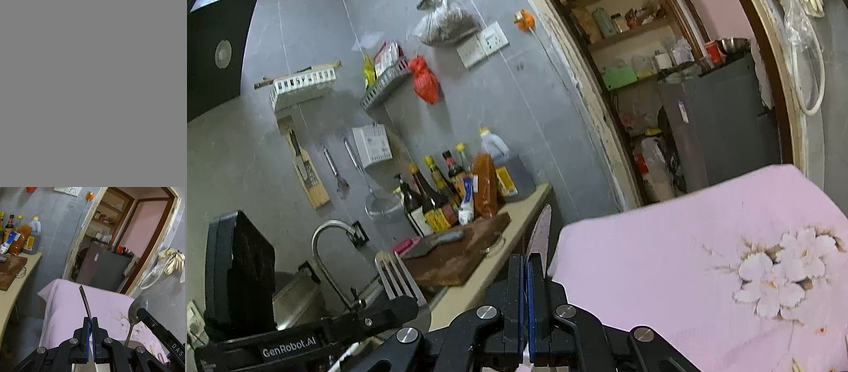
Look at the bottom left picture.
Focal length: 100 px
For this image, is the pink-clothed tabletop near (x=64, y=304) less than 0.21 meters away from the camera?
No.
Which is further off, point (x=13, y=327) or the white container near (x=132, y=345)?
Point (x=13, y=327).
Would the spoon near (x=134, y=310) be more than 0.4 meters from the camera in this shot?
No.
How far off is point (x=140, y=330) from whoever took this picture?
Approximately 0.401 meters.
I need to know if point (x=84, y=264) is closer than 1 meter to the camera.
No.
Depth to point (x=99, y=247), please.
Approximately 1.279 meters.
